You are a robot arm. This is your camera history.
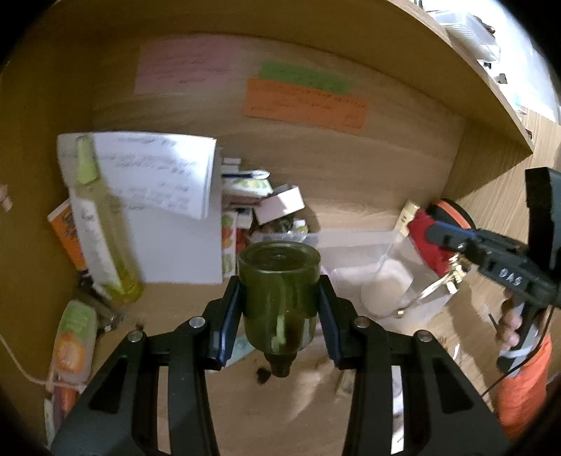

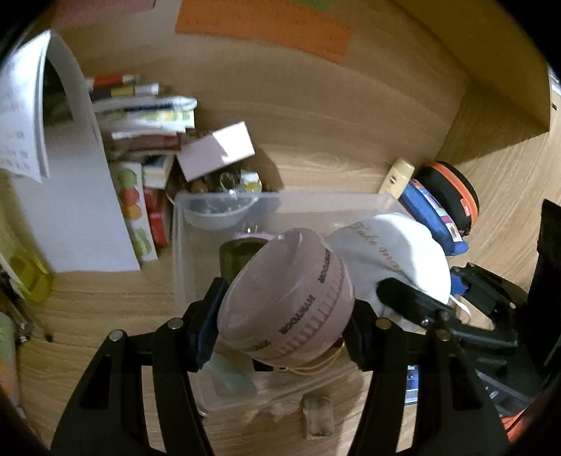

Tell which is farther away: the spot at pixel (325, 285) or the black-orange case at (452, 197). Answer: black-orange case at (452, 197)
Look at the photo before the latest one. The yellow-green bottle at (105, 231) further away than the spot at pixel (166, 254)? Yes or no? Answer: No.
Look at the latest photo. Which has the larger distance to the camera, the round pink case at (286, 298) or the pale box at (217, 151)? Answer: pale box
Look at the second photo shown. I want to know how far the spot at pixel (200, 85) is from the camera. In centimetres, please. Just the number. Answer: 18.6
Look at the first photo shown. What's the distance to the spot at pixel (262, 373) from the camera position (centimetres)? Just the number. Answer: 20.0
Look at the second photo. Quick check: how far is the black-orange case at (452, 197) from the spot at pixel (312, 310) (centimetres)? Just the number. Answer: 38.5
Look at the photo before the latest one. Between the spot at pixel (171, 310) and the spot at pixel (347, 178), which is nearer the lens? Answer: spot at pixel (171, 310)
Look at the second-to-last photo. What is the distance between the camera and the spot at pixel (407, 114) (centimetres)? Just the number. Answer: 32.4
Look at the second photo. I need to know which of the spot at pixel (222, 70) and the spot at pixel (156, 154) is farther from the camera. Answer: spot at pixel (222, 70)
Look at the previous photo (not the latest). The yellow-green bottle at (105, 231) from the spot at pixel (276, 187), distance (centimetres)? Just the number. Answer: 27.4
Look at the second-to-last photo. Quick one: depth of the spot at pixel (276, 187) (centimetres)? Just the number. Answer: 36.8
